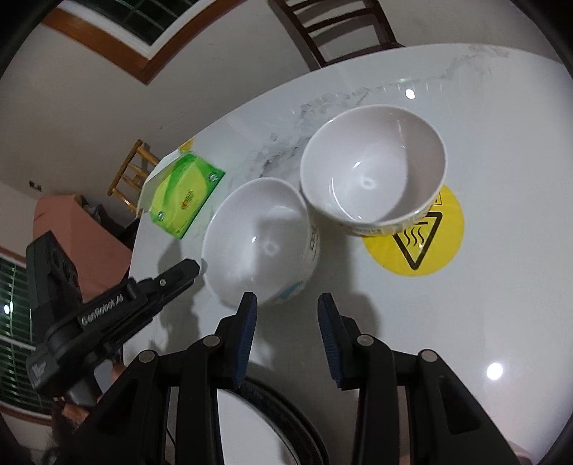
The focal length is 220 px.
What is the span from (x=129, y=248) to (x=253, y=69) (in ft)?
7.415

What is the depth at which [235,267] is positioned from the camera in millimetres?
221

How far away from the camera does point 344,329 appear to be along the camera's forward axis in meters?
0.085

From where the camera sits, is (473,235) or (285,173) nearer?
(473,235)

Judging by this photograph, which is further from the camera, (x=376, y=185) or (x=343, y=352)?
(x=376, y=185)

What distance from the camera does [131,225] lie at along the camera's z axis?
204.4 centimetres

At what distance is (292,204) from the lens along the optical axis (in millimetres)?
195

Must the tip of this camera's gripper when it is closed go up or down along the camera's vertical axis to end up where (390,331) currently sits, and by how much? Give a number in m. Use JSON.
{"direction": "down", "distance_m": 0.035}

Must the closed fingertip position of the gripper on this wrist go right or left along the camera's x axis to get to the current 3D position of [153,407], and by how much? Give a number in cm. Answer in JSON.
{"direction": "left", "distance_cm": 4.1}

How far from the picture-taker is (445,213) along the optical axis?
15.4cm

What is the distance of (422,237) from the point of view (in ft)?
0.529

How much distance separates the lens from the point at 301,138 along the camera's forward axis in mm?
270

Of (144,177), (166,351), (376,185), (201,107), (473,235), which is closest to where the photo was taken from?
(473,235)

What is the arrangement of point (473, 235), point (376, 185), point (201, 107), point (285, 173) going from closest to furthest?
point (473, 235) < point (376, 185) < point (285, 173) < point (201, 107)

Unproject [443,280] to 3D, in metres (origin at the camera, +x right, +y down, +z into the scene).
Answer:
(0.127, 0.030, 0.142)

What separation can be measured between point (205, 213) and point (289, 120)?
0.196 meters

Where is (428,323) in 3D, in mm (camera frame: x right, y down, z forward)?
(113, 63, 139)

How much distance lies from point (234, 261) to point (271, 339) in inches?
3.49

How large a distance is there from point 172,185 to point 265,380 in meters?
0.297

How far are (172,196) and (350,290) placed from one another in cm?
28.2

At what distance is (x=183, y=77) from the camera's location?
0.708m

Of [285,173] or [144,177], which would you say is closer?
[285,173]

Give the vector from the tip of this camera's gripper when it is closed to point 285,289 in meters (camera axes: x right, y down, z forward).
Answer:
(-0.001, -0.005, 0.023)

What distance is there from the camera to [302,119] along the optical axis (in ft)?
0.930

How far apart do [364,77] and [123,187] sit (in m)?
1.686

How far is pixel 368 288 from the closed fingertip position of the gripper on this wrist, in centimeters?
8.3

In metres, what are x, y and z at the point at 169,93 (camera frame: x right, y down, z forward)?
(-0.560, -0.724, 0.773)
